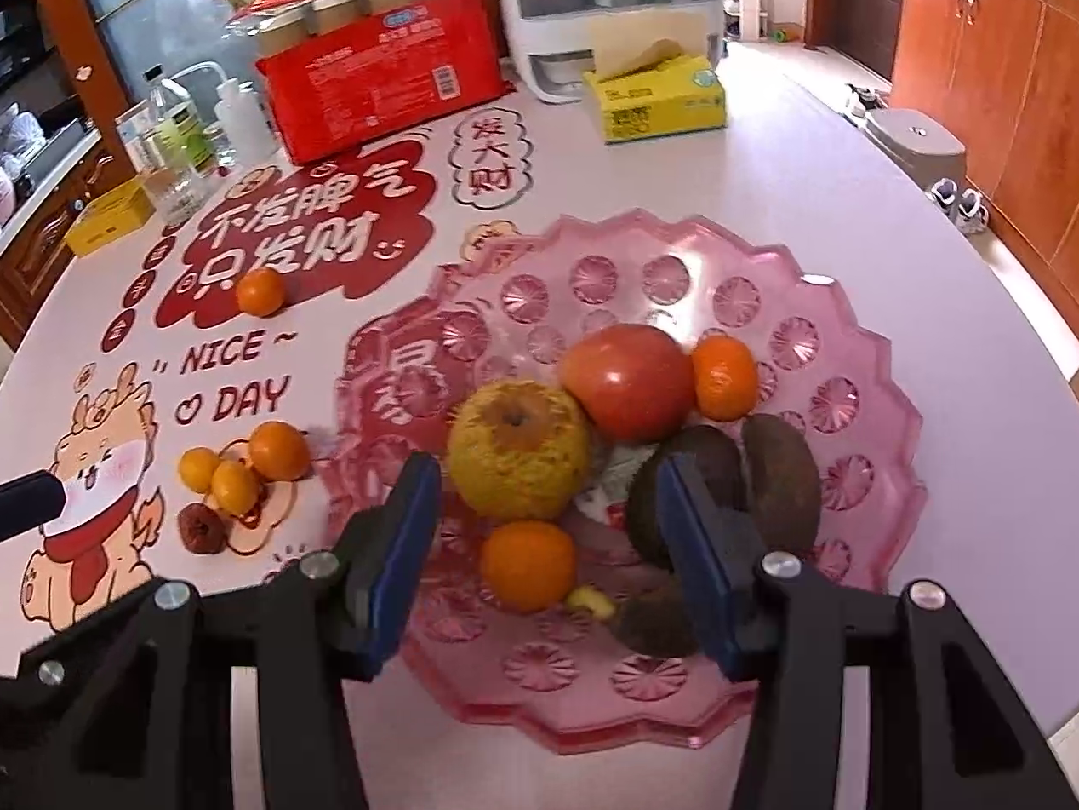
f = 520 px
Which item is narrower across in real life, the yellow tissue box seen at [676, 97] or the orange seen at [525, 559]?
A: the orange B: the yellow tissue box
A
From this view, does the red apple appear narrower than 0.9 inches?
A: No B: Yes
A
Does moving the yellow tissue box seen at [676, 97] to where the pink fruit plate seen at [553, 674] is mean moving it farther from the camera or closer to the camera?
A: farther B: closer
B
Regarding the picture, is the yellow tissue box seen at [676, 97] down or up from the pink fruit plate seen at [553, 674]?
A: down B: up
B
Which way, closer to the camera or farther from it, must the yellow tissue box seen at [676, 97] be carried to arrive at the red apple?
A: closer B: farther
A
Quick one: is the orange seen at [525, 559] farther from the lens than the yellow tissue box seen at [676, 97], or closer?
A: farther B: closer
B
